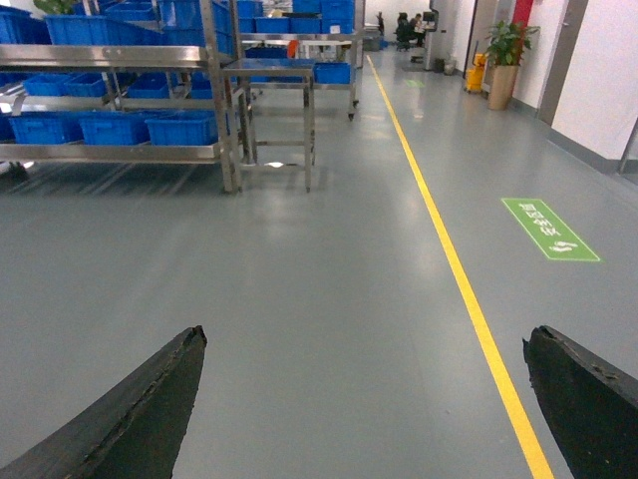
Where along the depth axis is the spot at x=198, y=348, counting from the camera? Around 97 millimeters.
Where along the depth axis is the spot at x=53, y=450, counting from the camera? Around 62 millimeters.
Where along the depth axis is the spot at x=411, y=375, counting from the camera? Around 1365 millimeters.
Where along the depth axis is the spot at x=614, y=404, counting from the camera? Around 74 millimeters.
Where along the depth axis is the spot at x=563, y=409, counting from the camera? Around 85 millimeters.
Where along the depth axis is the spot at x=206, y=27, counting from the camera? Around 2178 millimeters.
